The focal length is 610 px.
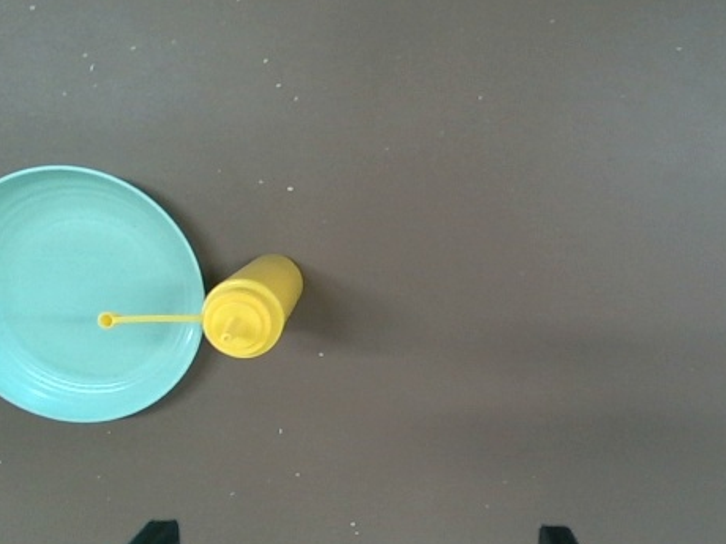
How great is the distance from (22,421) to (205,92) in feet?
1.020

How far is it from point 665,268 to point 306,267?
29.6cm

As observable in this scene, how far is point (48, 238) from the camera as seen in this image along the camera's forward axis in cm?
49.1

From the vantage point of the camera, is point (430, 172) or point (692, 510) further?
point (692, 510)

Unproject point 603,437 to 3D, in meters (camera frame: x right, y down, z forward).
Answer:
(0.211, 0.145, 0.513)

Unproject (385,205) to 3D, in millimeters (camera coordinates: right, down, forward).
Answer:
(19, -52, 489)

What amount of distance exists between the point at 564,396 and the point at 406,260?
180 millimetres

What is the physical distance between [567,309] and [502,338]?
0.193 feet

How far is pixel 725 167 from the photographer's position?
0.481m

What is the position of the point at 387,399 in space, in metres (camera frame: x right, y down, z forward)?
(0.021, 0.108, 0.510)

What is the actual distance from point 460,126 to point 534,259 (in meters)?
0.121

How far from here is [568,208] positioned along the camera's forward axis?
0.487 meters

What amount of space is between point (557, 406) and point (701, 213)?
0.652 feet

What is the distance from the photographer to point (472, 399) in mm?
509

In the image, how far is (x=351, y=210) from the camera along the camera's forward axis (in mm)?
490

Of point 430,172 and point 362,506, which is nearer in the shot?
point 430,172

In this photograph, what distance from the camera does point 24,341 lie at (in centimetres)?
50.2

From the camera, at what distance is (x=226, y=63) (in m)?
0.477

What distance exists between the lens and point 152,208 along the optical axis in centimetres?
46.8

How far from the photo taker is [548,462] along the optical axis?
51.6cm

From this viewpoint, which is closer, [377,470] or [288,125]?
[288,125]
